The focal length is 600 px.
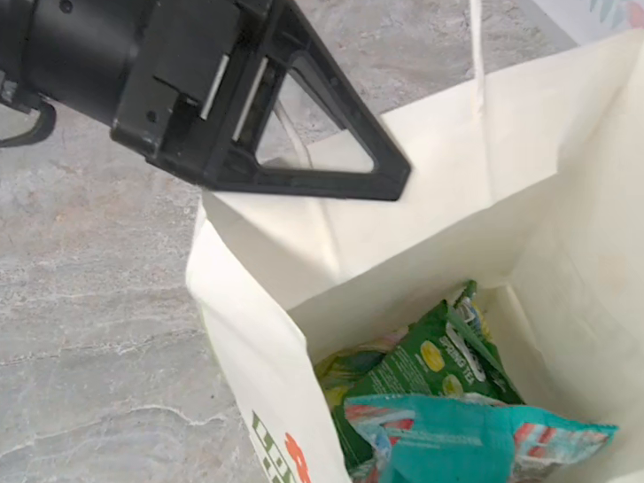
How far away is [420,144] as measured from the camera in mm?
250

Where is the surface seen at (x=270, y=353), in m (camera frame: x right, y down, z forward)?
(-0.018, 0.037, 0.206)

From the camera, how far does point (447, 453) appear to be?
260 millimetres

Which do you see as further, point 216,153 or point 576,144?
point 576,144

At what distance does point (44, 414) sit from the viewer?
0.439m

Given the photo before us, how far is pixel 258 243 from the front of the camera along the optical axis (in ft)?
0.772

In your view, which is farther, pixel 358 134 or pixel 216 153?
pixel 358 134

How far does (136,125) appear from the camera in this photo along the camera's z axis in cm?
17.5

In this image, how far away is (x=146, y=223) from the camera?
1.724 ft

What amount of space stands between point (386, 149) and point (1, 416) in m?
0.362

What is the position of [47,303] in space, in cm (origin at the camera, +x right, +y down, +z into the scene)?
(-21.7, 4.9, 48.5)

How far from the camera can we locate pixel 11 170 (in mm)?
553

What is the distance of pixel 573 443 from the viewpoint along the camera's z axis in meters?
0.267

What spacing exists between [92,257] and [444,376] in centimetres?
31.2

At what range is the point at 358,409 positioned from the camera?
26.2cm

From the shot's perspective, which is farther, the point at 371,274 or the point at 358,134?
the point at 371,274

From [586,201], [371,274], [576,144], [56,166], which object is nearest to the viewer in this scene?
[371,274]

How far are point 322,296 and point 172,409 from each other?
234 millimetres

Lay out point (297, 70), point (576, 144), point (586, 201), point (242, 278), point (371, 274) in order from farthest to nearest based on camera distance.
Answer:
point (586, 201), point (576, 144), point (371, 274), point (297, 70), point (242, 278)

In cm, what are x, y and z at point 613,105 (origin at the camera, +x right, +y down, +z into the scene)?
(13.8, -5.9, 28.1)

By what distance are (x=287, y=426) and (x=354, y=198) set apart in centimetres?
8.9

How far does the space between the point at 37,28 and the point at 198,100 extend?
5.1 centimetres

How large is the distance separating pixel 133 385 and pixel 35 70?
30.0cm
